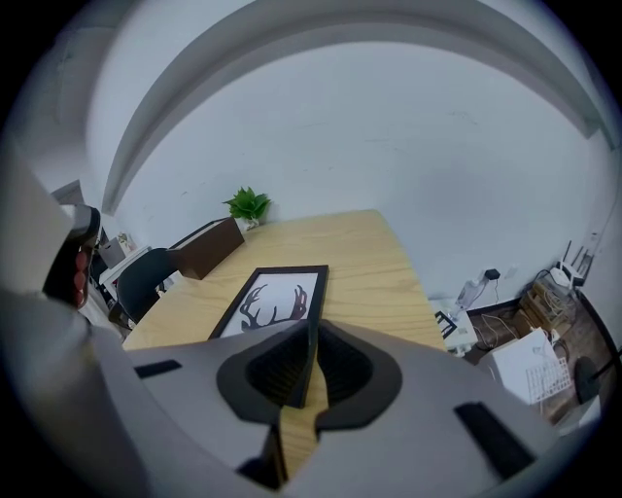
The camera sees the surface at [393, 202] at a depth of 47 centimeters.
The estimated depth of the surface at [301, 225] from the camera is 51 centimeters.
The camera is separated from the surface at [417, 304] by 17 centimeters.
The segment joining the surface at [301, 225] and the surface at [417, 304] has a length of 42 centimeters.
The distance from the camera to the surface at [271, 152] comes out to 47 centimeters.
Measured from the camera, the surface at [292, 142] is 44 centimeters away.
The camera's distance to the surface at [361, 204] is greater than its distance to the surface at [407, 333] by 36 centimeters.
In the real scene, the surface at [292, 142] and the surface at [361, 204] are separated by 33 centimeters, point to point.
